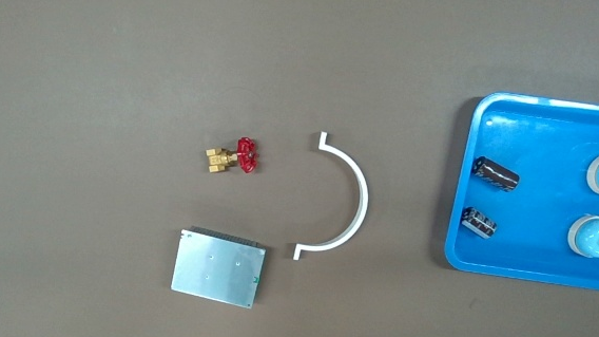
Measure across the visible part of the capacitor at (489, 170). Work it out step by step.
Physical span ≈ 6.8 cm
Edge pixels: (473, 162), (516, 185)
Span in pixels = sqrt((516 - 473)^2 + (185 - 162)^2) = 49 px
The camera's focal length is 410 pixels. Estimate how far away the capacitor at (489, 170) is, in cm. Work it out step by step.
Distance from the camera = focal length * physical span / span in pixels = 410 * 6.8 / 49 = 56.9 cm
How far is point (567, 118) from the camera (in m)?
0.594
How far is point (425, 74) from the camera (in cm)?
59.7
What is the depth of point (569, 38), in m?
0.581
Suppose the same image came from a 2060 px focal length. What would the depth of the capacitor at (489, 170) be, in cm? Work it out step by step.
Distance from the camera = focal length * physical span / span in pixels = 2060 * 6.8 / 49 = 285.9 cm
